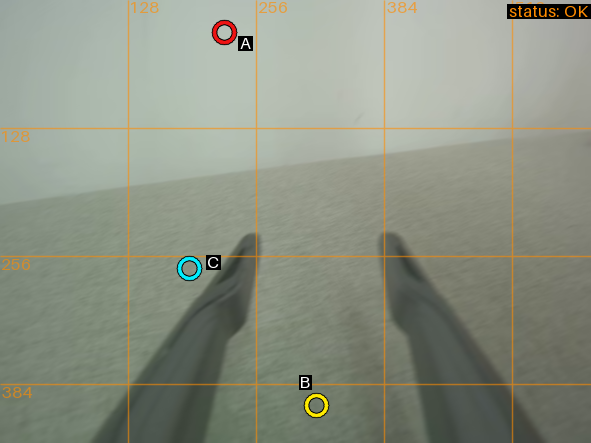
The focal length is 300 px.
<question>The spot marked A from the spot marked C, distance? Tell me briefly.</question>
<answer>Just about 0.32 m.</answer>
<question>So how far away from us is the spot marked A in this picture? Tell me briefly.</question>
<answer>0.36 m or so.</answer>
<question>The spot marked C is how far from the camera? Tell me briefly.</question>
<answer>Looks like 0.16 m.</answer>
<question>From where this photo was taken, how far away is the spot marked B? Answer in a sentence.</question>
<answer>The camera is 0.10 m from the spot marked B.</answer>
